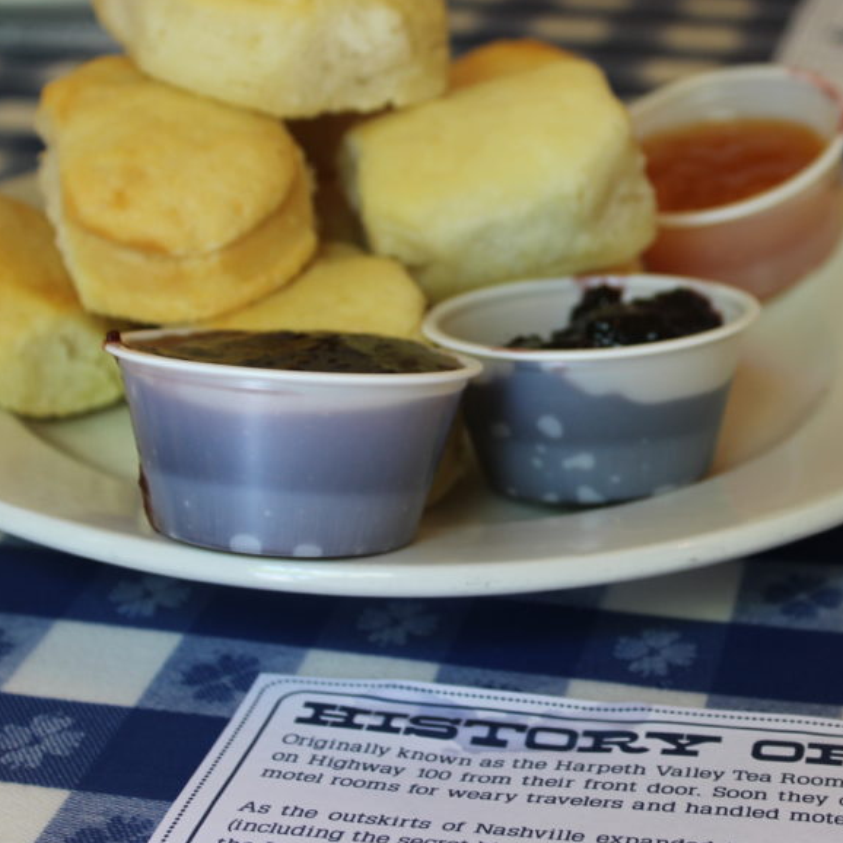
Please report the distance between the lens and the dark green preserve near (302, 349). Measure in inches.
14.4
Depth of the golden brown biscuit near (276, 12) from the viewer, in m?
0.410
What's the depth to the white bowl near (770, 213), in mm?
457
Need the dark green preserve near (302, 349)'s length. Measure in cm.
5.4
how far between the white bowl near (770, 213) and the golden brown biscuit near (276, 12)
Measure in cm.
10.9
